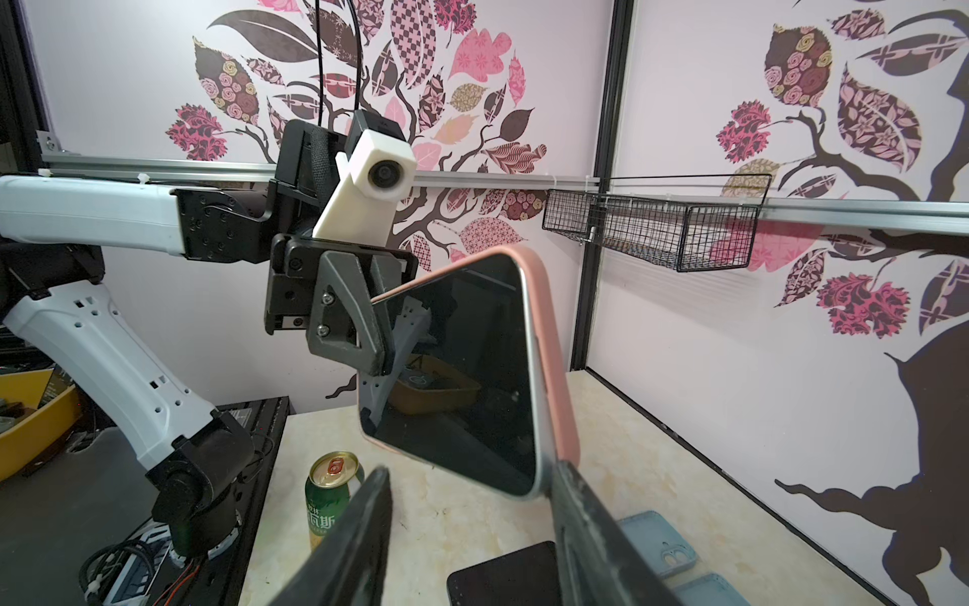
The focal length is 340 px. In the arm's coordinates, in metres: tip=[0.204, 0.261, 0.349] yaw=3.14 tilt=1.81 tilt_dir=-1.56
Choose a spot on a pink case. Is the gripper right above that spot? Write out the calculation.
Pink case: at (557, 368)
Going straight down, the gripper lands: below the image
Error right in the image ≈ 0.024 m
Error up in the image ≈ 0.008 m
Image right, in the arm's axes = (cos(yaw), sin(yaw)) = (cos(3.14), sin(3.14)) = (-1.000, 0.002)
Image up, in the arm's axes = (-sin(yaw), cos(yaw)) = (-0.002, -1.000)
Move = error right × image right + error up × image up = 0.024 × (-1.000, 0.002) + 0.008 × (-0.002, -1.000) = (-0.024, -0.008) m
Goal = tip + move = (0.204, 0.261) + (-0.024, -0.008) = (0.180, 0.253) m
Distance to move = √((-0.024)² + (-0.008)²) = 0.025 m
Lined up (within 0.02 m)? 0.025 ≥ 0.02, so no
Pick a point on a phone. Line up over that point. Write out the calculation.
Phone: at (461, 368)
Going straight down, the gripper lands: below the image
Error right in the image ≈ -0.003 m
Error up in the image ≈ 0.035 m
Image right, in the arm's axes = (cos(yaw), sin(yaw)) = (cos(3.14), sin(3.14)) = (-1.000, 0.002)
Image up, in the arm's axes = (-sin(yaw), cos(yaw)) = (-0.002, -1.000)
Move = error right × image right + error up × image up = -0.003 × (-1.000, 0.002) + 0.035 × (-0.002, -1.000) = (0.003, -0.035) m
Goal = tip + move = (0.204, 0.261) + (0.003, -0.035) = (0.207, 0.226) m
Distance to move = √(0.003² + (-0.035)²) = 0.035 m
Lined up already (within 0.02 m)? 0.035 ≥ 0.02, so no
